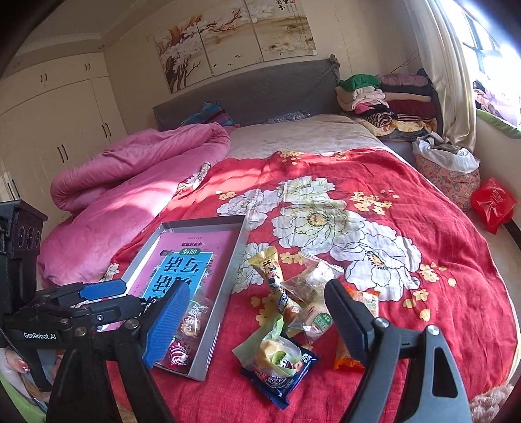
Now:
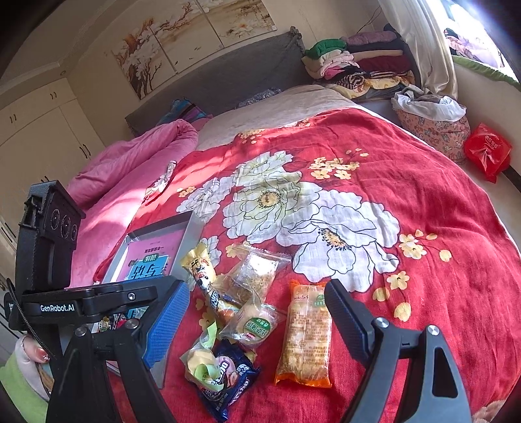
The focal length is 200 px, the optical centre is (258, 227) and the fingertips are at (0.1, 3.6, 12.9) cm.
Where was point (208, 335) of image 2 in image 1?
[276, 328]
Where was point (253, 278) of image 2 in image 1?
[321, 281]
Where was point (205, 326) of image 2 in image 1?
[263, 321]
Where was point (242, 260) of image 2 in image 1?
[313, 265]
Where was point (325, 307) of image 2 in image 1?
[374, 308]
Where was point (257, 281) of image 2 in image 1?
[323, 285]
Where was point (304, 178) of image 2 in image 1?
[349, 207]
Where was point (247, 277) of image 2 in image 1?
[317, 280]
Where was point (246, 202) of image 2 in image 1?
[296, 218]
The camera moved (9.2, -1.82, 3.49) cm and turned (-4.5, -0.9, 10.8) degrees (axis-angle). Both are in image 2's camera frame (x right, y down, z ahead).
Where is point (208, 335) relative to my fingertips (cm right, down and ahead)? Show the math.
In image 1: (276, 328)
Lens distortion: too large to triangulate
Estimated depth ≈ 17.4 cm
Right of the camera ≈ -5.0 cm
Down from the camera ≈ 10.7 cm
From the fingertips = (right, down, depth) − fingertips = (-5.0, 10.7, 17.4) − (0.1, 3.6, 12.9) = (-5.1, 7.1, 4.5) cm
Between the fingers? no
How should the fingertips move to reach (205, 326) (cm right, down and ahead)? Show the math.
In image 1: (263, 321)
Lens distortion: too large to triangulate
Estimated depth ≈ 20.8 cm
Right of the camera ≈ -6.1 cm
Down from the camera ≈ 11.6 cm
From the fingertips = (right, down, depth) − fingertips = (-6.1, 11.6, 20.8) − (0.1, 3.6, 12.9) = (-6.2, 8.0, 7.9) cm
Between the fingers? no
